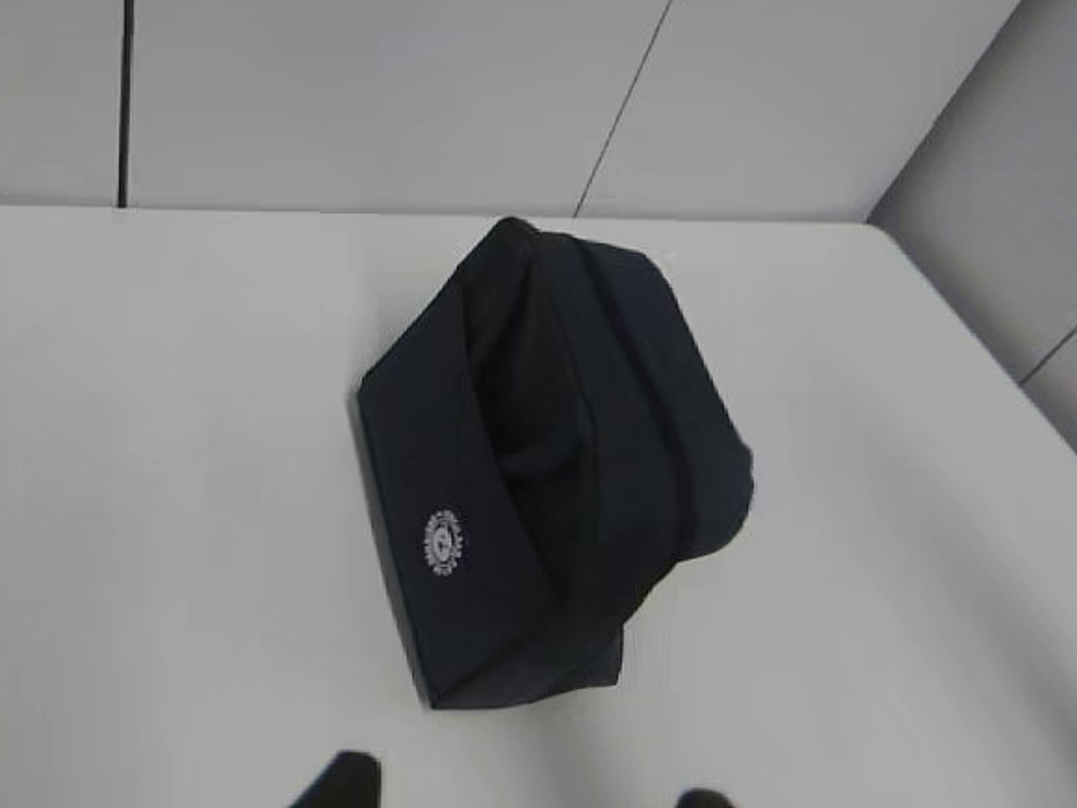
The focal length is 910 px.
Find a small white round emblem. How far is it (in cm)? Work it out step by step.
Location: (446, 543)
Opposite edges: (443, 509), (443, 576)
Apparent span = 576 - 509 = 67 px
True span: about 3.1 cm
Depth = focal length * true span / apparent span = 910 * 3.1 / 67 = 42.1 cm
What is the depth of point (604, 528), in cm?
36.6
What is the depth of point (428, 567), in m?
0.435
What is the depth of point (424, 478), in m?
0.452
